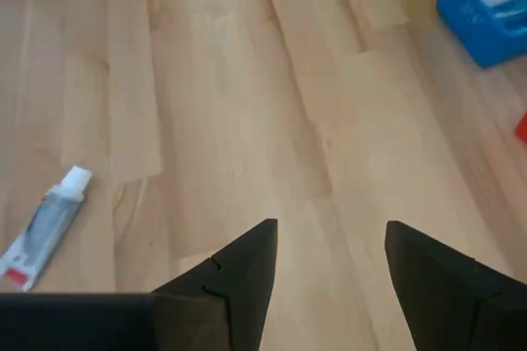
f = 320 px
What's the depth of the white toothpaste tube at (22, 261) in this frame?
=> about 24.6 cm
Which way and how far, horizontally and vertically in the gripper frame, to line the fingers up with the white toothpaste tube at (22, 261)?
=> left: 23.4 cm, then down: 9.2 cm
